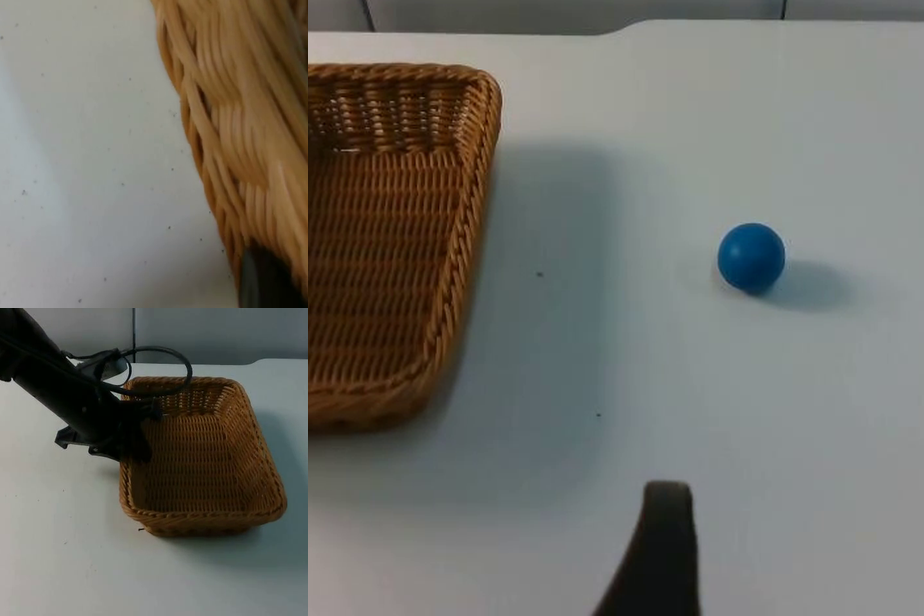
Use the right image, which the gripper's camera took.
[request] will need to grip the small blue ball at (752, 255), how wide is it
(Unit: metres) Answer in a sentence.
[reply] Measured across, the small blue ball at (752, 255) comes to 0.043 m.
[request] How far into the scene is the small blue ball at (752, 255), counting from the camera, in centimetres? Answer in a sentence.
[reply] Seen from the camera, the small blue ball at (752, 255) lies at a depth of 49.5 cm.
